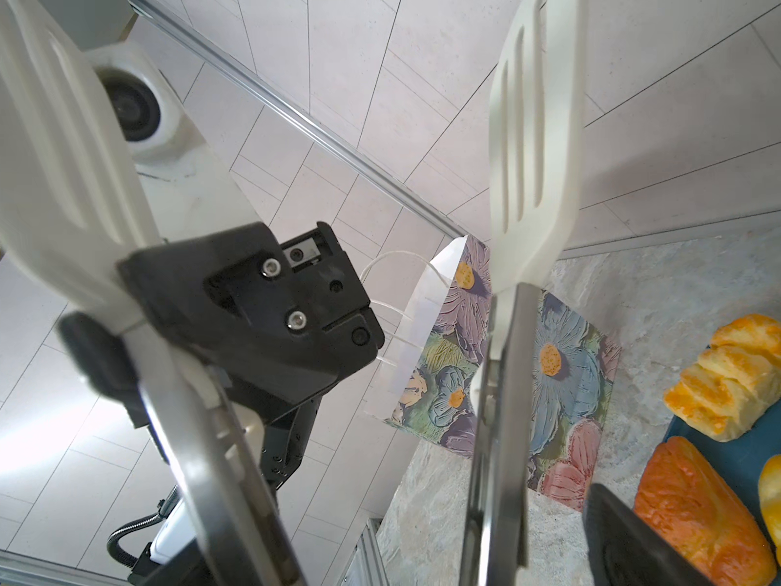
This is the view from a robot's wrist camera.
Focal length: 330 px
Input: Please tell me the depth of the teal tray @ x=739, y=458 as seen from the camera. In millimetres, please. Roughly is fine.
Output: Roughly 288mm
Input: What lateral offset do the fingertips have to make up to be aligned with the teal tray @ x=739, y=458? In millimetres, please. Roughly is fine.
Output: 282mm to the right
